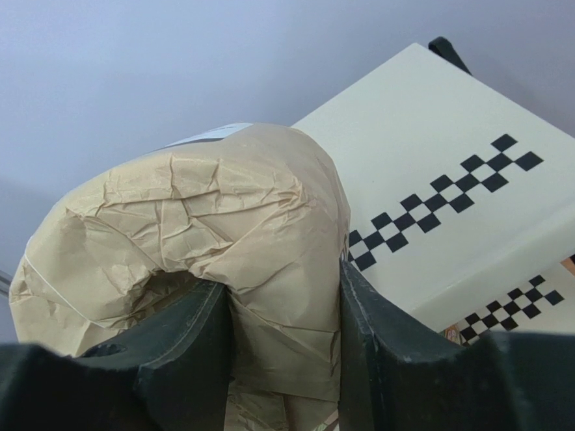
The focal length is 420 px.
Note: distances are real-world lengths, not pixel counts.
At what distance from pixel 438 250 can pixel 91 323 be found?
20.8 cm

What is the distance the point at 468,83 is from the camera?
339 mm

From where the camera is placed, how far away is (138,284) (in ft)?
0.405

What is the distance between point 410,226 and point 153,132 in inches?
16.01

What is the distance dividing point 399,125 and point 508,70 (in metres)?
0.236

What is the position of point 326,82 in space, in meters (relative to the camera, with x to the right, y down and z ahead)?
(0.048, -0.161, 0.510)

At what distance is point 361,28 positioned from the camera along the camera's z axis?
46.3cm

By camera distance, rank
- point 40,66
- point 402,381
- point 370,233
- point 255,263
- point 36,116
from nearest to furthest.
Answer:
1. point 402,381
2. point 255,263
3. point 370,233
4. point 40,66
5. point 36,116

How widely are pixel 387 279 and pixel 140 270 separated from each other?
0.608 feet

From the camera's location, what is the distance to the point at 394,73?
0.394 metres

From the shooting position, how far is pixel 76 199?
0.406 feet

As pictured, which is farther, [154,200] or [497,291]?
[497,291]

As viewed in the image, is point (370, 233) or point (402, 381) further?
point (370, 233)

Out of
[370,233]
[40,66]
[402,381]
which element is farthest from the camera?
[40,66]

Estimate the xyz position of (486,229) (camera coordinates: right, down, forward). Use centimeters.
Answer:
(12.2, 0.9, 25.8)

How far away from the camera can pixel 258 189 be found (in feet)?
0.374

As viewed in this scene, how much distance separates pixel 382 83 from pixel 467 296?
0.749 ft

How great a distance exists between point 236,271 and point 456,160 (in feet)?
0.776

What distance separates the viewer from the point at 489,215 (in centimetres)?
26.2

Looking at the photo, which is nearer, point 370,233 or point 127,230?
point 127,230

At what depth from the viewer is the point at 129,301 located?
125 millimetres

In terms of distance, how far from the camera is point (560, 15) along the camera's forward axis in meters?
0.449

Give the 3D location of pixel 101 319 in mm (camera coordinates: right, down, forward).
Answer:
(-57, 32, 127)
